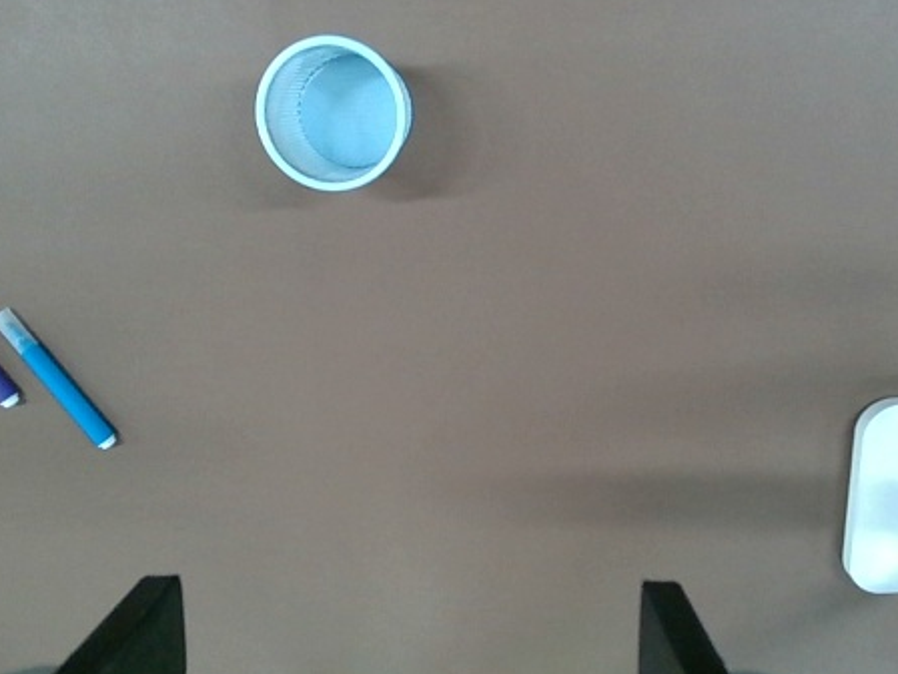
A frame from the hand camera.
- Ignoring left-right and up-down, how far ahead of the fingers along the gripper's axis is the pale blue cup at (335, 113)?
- About 405 mm
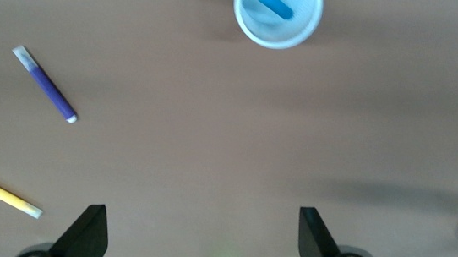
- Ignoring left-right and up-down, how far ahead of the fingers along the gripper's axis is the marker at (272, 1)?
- About 218 mm
